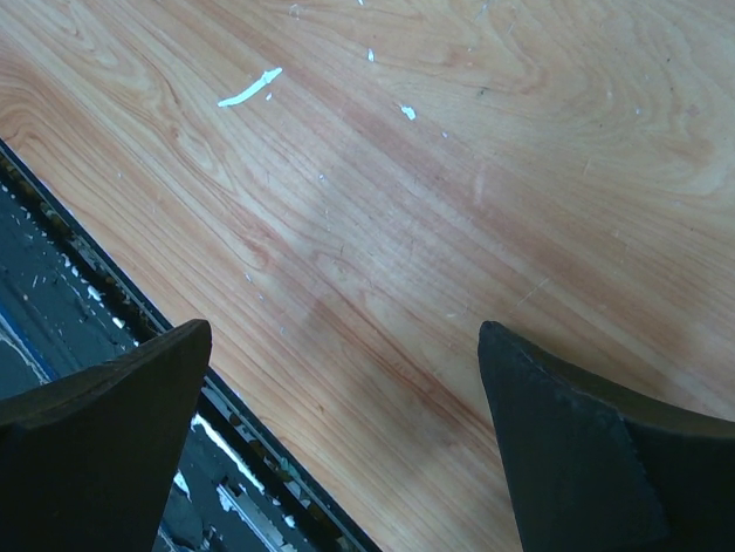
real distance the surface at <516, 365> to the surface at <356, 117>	10.4 centimetres
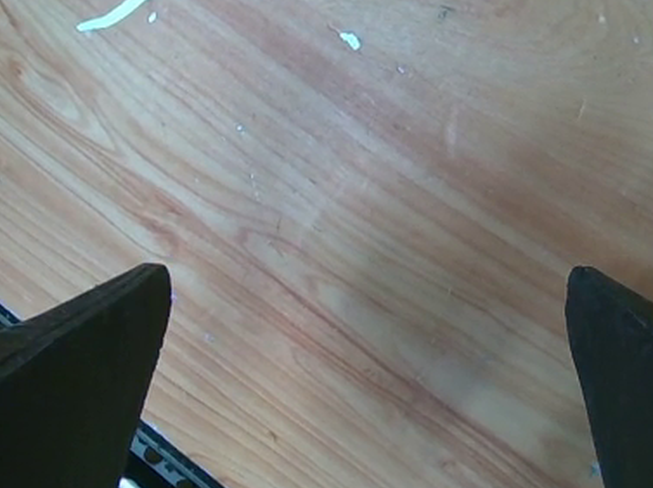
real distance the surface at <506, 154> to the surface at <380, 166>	3.3 centimetres
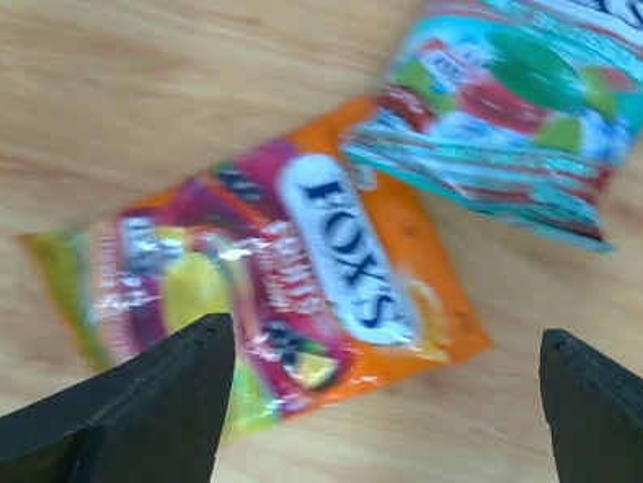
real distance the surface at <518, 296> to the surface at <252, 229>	13.6 centimetres
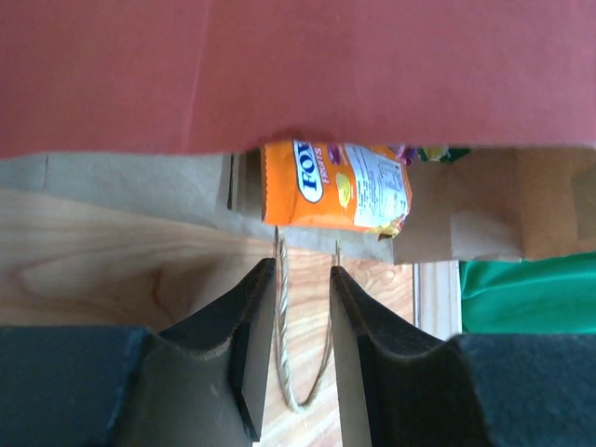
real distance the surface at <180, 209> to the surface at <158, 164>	1.8 centimetres
